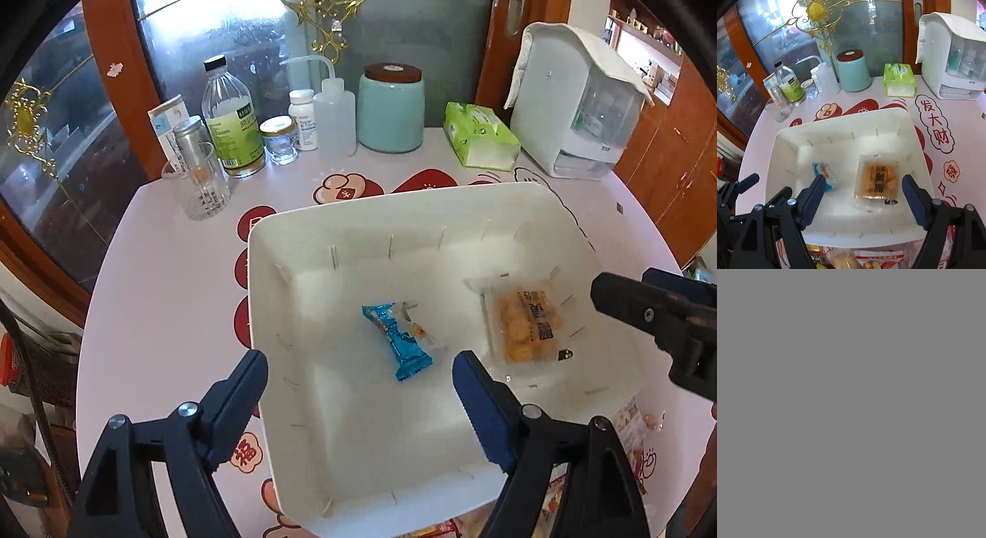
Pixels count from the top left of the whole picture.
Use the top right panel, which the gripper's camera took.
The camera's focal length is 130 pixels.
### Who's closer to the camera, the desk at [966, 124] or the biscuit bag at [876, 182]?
The closer one is the biscuit bag.

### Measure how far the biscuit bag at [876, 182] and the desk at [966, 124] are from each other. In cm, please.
I'd say 34.3 cm.

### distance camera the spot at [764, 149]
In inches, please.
Close to 15.5 in.

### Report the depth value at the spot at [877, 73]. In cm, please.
49.9 cm, roughly.

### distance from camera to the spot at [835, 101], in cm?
The spot at [835, 101] sits about 43.3 cm away.

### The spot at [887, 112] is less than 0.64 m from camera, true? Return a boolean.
True

